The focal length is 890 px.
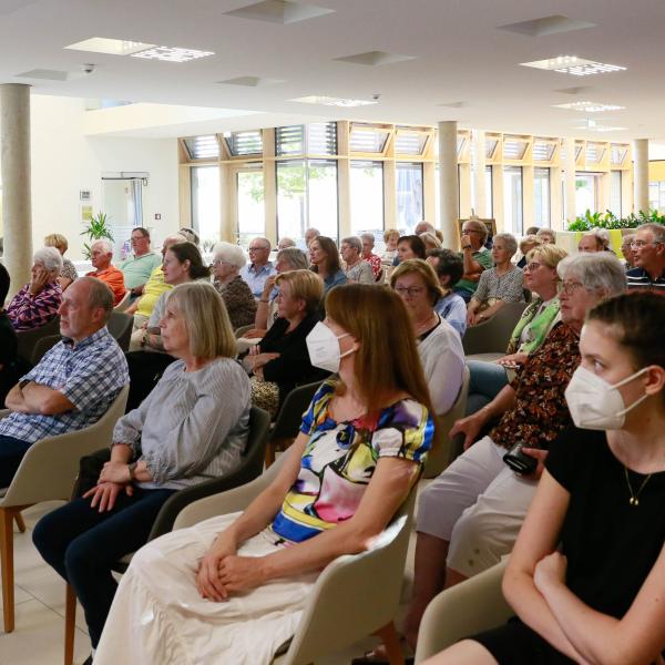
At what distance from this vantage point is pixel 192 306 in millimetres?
3166

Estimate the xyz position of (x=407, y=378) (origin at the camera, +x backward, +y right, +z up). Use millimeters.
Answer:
(-2428, 204, -126)

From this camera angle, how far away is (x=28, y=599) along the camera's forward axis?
3492 millimetres

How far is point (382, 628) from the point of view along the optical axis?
240 cm

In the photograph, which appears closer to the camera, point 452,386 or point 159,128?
point 452,386

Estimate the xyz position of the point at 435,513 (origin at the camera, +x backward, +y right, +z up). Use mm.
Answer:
(-2949, 340, -601)

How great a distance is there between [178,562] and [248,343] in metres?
3.06

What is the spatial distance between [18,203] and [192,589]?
9.42 m

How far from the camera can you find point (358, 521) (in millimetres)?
2248

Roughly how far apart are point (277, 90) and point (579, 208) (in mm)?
15953

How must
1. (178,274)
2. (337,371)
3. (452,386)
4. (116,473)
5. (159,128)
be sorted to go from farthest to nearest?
(159,128), (178,274), (452,386), (116,473), (337,371)

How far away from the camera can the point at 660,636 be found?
1637mm

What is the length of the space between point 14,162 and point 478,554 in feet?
31.2

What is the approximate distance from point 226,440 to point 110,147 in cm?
1612

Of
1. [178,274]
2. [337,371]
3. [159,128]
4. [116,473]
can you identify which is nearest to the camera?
[337,371]

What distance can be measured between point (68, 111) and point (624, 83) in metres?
10.6

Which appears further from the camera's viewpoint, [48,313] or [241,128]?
[241,128]

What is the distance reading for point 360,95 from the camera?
12367 mm

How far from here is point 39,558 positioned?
391cm

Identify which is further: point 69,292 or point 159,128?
point 159,128

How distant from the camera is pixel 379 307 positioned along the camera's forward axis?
246 centimetres

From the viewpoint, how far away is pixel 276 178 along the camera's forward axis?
18438mm

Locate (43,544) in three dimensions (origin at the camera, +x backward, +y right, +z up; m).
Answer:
(-2.92, -0.95, -0.70)
